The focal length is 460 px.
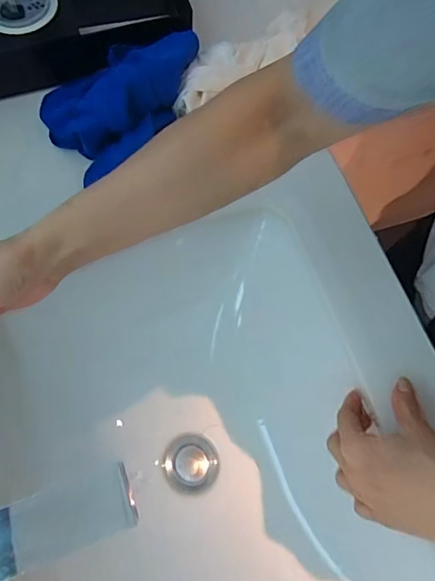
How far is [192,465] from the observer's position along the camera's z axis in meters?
0.565

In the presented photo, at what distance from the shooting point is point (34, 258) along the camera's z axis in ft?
1.032

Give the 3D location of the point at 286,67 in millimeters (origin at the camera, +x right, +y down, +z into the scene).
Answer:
(47, -154, 307)

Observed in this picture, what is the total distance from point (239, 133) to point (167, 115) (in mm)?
211

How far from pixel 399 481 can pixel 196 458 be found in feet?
0.844

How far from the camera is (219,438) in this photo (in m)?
0.576

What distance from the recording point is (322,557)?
1.707 feet

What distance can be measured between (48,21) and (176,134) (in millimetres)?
288

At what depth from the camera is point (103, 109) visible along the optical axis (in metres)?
0.445

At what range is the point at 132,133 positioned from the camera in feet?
1.537

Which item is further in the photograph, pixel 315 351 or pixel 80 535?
pixel 315 351

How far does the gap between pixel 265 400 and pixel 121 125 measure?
0.362 m

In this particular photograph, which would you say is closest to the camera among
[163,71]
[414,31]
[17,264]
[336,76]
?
[414,31]

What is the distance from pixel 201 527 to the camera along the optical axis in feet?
1.778

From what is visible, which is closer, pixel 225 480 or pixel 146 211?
pixel 146 211

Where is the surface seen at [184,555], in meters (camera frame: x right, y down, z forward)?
(-0.040, 0.280, 0.527)

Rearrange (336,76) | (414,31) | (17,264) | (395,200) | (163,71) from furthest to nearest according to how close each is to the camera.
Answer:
(395,200) > (163,71) > (17,264) > (336,76) > (414,31)

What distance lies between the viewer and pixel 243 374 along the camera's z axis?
0.584 meters

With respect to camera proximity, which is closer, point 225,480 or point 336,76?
point 336,76

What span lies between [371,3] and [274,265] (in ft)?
1.153

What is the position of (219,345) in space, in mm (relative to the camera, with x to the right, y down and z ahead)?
(-1, 64, 587)

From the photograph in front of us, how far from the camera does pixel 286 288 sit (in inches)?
22.51

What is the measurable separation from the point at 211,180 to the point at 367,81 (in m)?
0.121
